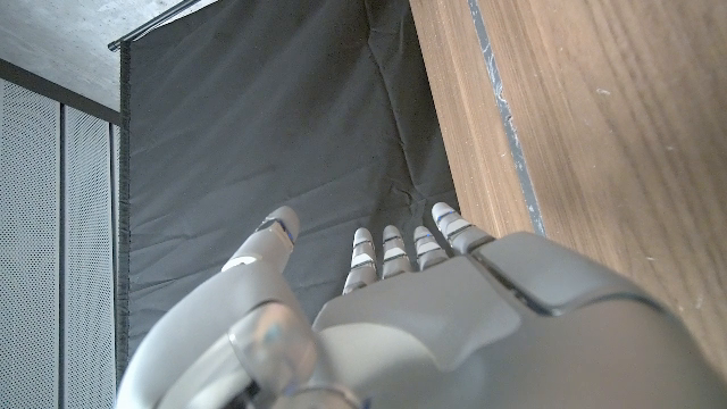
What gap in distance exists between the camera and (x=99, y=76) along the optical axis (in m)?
1.15

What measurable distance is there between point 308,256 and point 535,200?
1.401 feet

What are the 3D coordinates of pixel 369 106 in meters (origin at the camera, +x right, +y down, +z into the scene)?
(0.026, -0.217, 0.568)

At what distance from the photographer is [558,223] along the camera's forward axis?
0.628ft

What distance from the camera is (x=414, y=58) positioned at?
0.56 metres

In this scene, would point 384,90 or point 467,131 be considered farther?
point 384,90

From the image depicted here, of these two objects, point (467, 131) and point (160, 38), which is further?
point (160, 38)

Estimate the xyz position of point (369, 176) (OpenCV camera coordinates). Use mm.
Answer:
(25, -68, 540)

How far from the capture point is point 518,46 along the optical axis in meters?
0.20

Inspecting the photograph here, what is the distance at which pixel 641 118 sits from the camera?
11.6cm

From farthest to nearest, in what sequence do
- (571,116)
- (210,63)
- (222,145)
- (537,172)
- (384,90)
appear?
1. (210,63)
2. (222,145)
3. (384,90)
4. (537,172)
5. (571,116)

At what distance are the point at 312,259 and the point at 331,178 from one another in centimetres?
16.6

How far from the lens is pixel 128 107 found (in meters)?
0.76

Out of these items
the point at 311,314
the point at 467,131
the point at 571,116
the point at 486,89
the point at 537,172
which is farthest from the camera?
the point at 311,314

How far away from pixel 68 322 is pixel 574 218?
1647 millimetres

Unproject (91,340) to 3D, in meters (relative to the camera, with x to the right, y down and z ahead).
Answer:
(-1.154, 0.513, 1.095)

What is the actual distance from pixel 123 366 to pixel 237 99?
667mm

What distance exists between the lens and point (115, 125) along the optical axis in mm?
1359

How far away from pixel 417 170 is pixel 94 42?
4.498 feet

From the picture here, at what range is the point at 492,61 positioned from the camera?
243 mm

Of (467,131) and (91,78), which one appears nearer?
(467,131)

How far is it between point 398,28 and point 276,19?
0.33 m

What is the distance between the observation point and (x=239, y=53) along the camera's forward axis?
0.69m
